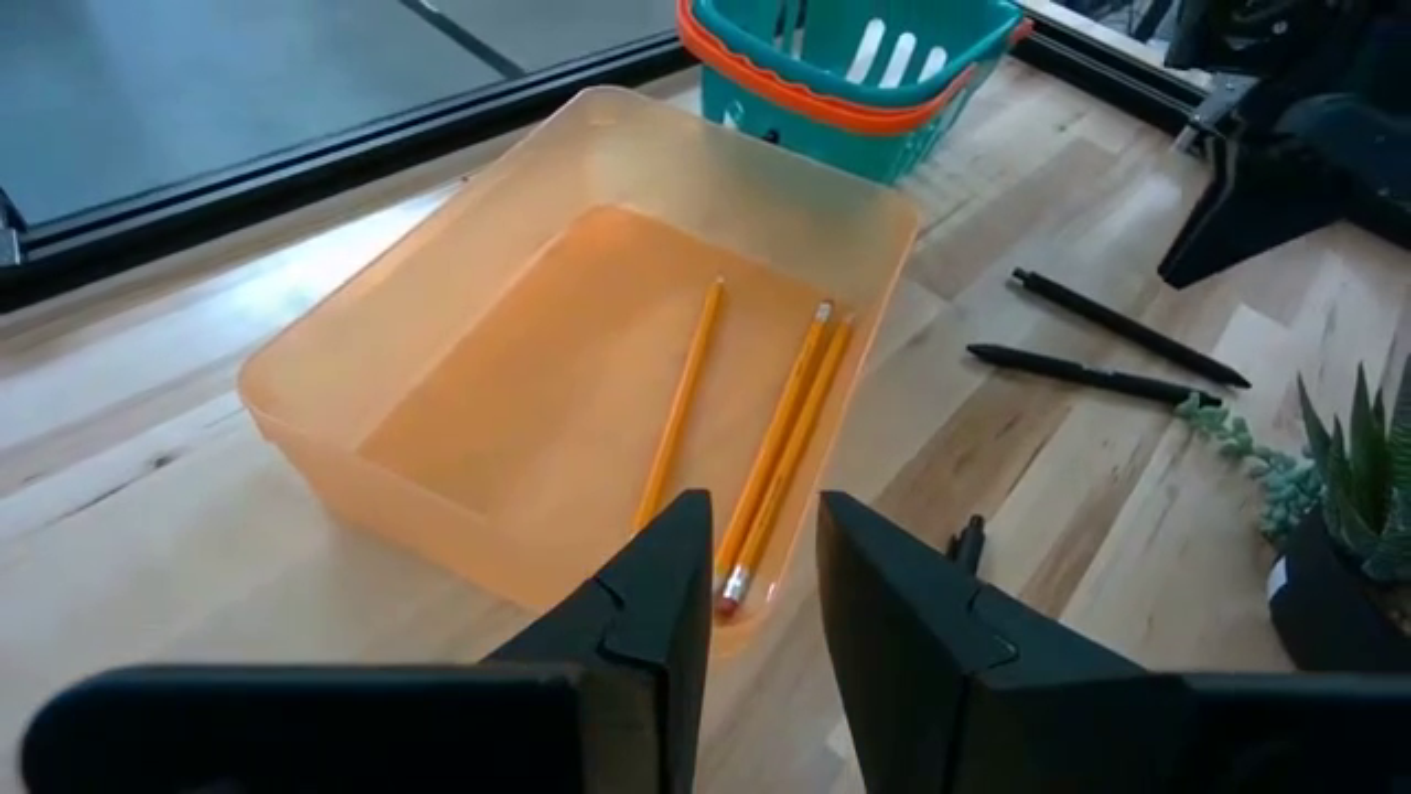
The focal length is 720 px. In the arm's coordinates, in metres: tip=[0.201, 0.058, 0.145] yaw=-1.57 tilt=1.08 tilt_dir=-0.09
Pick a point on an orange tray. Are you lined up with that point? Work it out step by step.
Orange tray: pixel (397, 353)
Spot straight below the gripper: (656, 792)
Offset right in the image ~ -0.120 m
Offset up in the image ~ 0.154 m
Image right, in the arm's axes = (cos(yaw), sin(yaw)) = (cos(-1.57), sin(-1.57)) = (0.001, -1.000)
Image up, in the arm's axes = (-sin(yaw), cos(yaw)) = (1.000, 0.001)
Move = offset right * image right + offset up * image up = -0.120 * (0.001, -1.000) + 0.154 * (1.000, 0.001) = (0.154, 0.120) m
New position = tip + move = (0.201, 0.058) + (0.154, 0.120) = (0.355, 0.178) m
Distance to move = sqrt(0.154**2 + 0.120**2) = 0.195 m
Lined up (within 0.02 m)? 0.195 >= 0.02, so no
